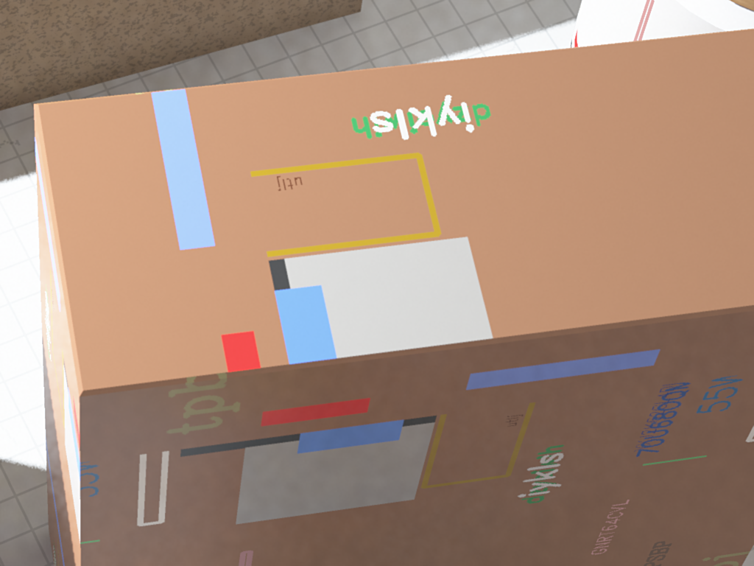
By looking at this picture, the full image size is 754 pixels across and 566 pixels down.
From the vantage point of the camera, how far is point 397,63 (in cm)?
73.8

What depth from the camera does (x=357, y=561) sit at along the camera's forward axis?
54.0 cm

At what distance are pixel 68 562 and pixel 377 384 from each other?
5.01 inches

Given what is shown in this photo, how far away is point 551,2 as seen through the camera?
2.477ft

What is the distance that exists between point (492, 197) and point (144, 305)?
0.072m

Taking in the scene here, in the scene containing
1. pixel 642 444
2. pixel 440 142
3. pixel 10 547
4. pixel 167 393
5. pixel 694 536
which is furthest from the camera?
pixel 10 547

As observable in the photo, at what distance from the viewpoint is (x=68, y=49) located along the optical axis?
0.702 meters

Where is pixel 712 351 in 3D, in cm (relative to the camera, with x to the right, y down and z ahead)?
(6.7, 1.4, 48.2)

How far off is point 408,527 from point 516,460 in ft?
0.110

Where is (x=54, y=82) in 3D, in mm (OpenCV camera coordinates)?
(-95, -59, 713)

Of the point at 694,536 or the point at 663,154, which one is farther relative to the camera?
the point at 694,536

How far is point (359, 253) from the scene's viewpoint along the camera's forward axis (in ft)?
1.530

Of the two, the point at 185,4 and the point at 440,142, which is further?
the point at 185,4

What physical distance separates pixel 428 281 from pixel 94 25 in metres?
0.260

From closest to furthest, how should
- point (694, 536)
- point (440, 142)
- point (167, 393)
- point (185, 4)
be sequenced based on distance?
1. point (167, 393)
2. point (440, 142)
3. point (694, 536)
4. point (185, 4)

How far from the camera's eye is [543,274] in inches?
18.43

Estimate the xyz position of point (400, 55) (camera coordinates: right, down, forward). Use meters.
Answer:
(0.007, -0.069, 0.739)

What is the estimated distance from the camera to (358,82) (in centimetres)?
48.6

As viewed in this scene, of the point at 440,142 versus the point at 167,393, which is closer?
the point at 167,393

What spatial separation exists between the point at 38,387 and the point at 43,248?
0.561 ft

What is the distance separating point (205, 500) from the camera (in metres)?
0.496

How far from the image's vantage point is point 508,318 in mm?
462

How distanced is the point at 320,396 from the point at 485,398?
0.117ft
